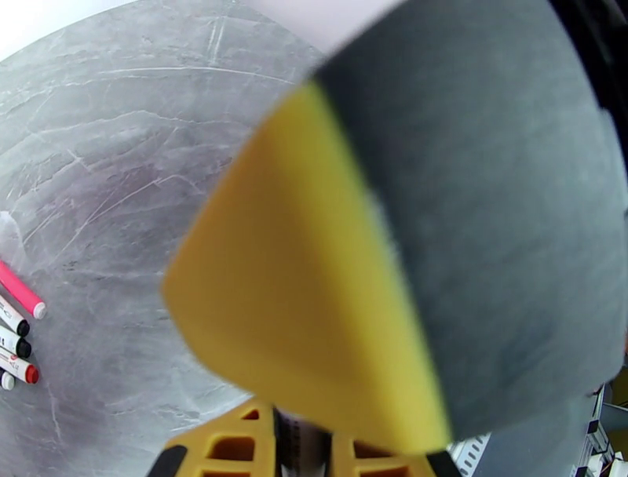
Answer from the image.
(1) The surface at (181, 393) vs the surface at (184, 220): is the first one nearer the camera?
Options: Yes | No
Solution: Yes
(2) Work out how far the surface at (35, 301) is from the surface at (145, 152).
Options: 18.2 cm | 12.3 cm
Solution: 18.2 cm
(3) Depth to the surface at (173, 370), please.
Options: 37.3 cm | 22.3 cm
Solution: 22.3 cm
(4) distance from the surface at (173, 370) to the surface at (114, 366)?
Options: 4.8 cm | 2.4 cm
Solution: 4.8 cm
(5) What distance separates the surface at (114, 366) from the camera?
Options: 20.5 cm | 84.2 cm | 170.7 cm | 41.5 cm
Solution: 20.5 cm
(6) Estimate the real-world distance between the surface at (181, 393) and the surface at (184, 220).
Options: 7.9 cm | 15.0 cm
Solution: 15.0 cm
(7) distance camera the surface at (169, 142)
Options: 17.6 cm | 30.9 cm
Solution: 30.9 cm
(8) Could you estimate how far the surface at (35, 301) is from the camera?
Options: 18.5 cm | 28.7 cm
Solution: 18.5 cm
